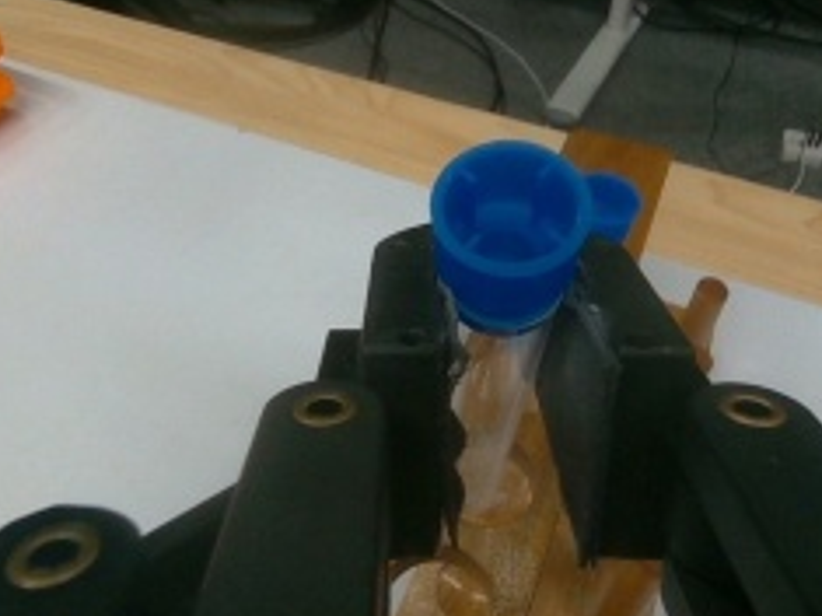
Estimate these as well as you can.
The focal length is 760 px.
width across the blue cap near column 508, row 197 (millimeters) = 15
the blue cap near column 508, row 197 depth from viewpoint (millimeters) = 83
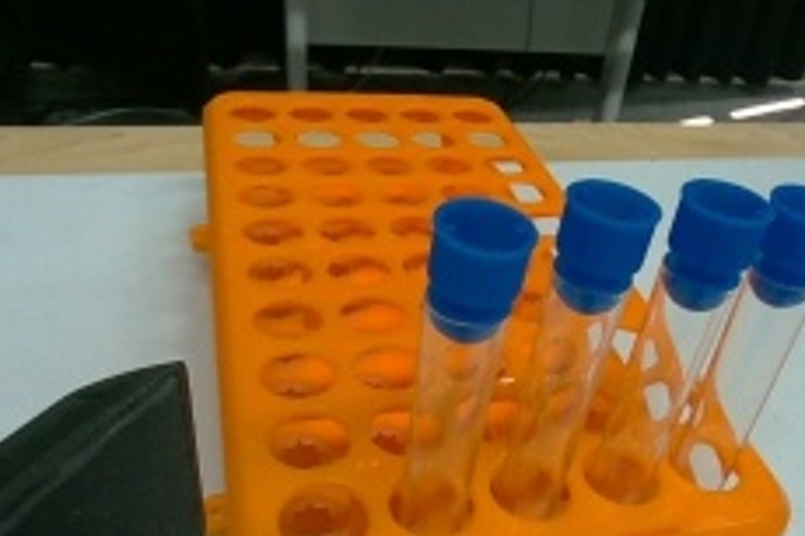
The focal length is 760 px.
the test tube near column 614, row 215 depth from viewpoint (millimeters) = 124
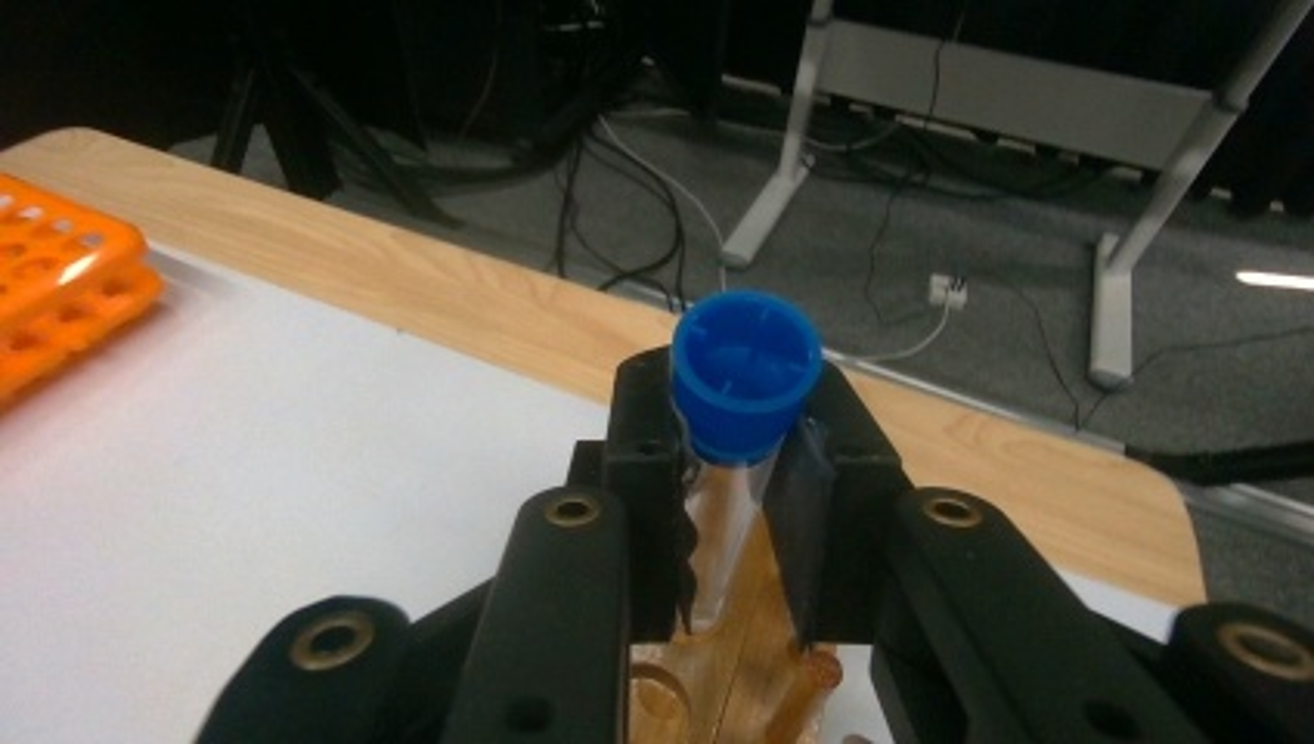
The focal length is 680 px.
the blue cap depth from viewpoint (millimeters) = 90
